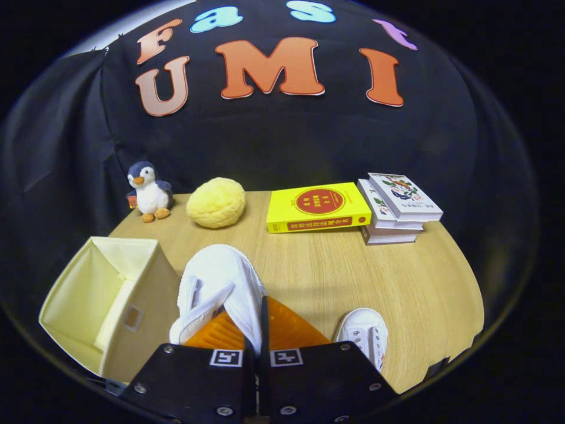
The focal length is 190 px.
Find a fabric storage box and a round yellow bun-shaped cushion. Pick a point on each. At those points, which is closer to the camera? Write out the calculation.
Fabric storage box: pixel (99, 283), depth ≈ 27.9 cm
Round yellow bun-shaped cushion: pixel (215, 206), depth ≈ 48.6 cm
Comparison: 27.9 < 48.6
Closer to the camera: fabric storage box
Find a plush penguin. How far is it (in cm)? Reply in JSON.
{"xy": [154, 196], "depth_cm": 58.5}
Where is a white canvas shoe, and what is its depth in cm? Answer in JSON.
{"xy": [361, 330], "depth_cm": 21.0}
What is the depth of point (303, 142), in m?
0.624
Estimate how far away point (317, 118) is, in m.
0.552
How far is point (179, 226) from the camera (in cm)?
56.9
